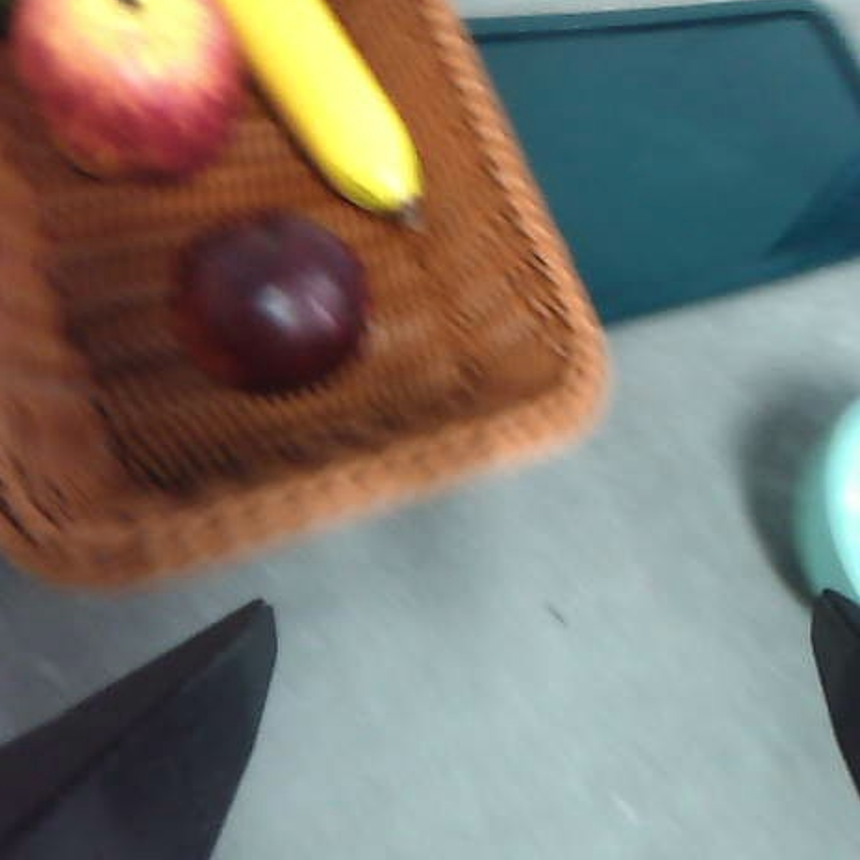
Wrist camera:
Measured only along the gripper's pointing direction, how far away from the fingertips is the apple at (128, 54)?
Approximately 17.8 centimeters.
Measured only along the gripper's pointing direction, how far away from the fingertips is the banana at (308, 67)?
Approximately 23.2 centimeters.
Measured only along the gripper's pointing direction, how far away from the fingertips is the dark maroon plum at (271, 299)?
Approximately 14.8 centimeters.
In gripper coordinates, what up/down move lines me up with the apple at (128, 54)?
Up by 8.4 centimeters.
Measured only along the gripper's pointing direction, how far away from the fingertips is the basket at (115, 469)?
Approximately 14.9 centimeters.
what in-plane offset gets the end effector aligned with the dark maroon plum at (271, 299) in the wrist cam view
Left by 8.5 centimeters; up by 1.4 centimeters.
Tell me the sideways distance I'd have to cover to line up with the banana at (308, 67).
Left by 8.9 centimeters.
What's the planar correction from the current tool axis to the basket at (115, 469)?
Left by 14.3 centimeters; down by 4.3 centimeters.
